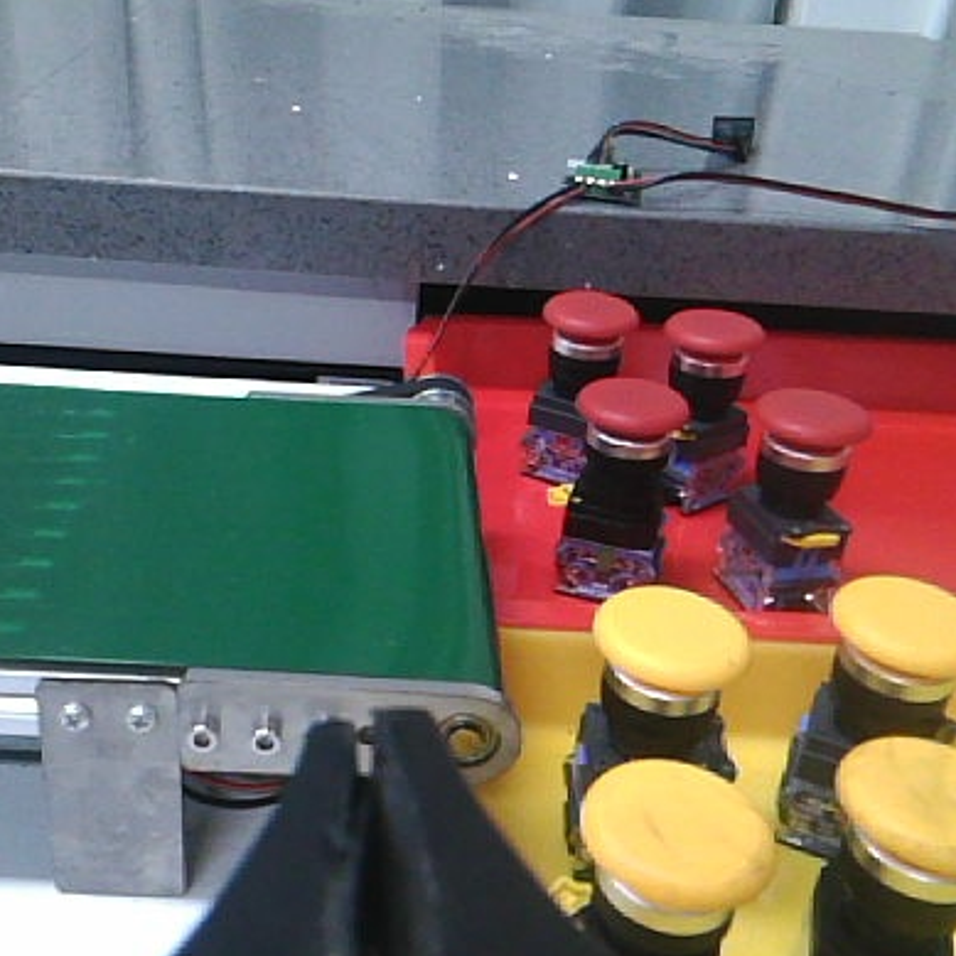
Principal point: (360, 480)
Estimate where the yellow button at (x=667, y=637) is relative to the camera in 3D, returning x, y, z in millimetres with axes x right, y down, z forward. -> (74, 38, 294)
